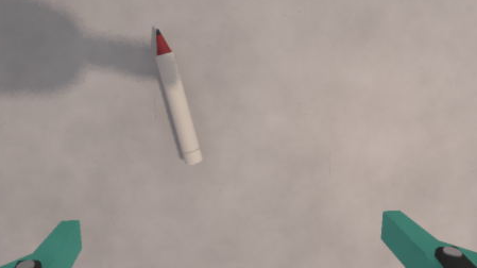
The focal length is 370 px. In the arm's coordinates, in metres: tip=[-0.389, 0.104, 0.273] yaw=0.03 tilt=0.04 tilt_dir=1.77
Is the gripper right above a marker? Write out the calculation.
Marker: at (177, 101)
Going straight down, the gripper lands at: (215, 122)
Offset right in the image ~ -0.030 m
Offset up in the image ~ 0.020 m
Image right, in the arm's axes = (cos(yaw), sin(yaw)) = (cos(0.03), sin(0.03)) = (1.000, 0.030)
Image up, in the arm's axes = (-sin(yaw), cos(yaw)) = (-0.030, 1.000)
Move = offset right * image right + offset up * image up = -0.030 * (1.000, 0.030) + 0.020 * (-0.030, 1.000) = (-0.031, 0.019) m
Target = tip + move = (-0.389, 0.104) + (-0.031, 0.019) = (-0.420, 0.123) m
Distance to move = sqrt((-0.031)**2 + 0.019**2) = 0.036 m
Lined up (within 0.02 m)? 0.036 >= 0.02, so no
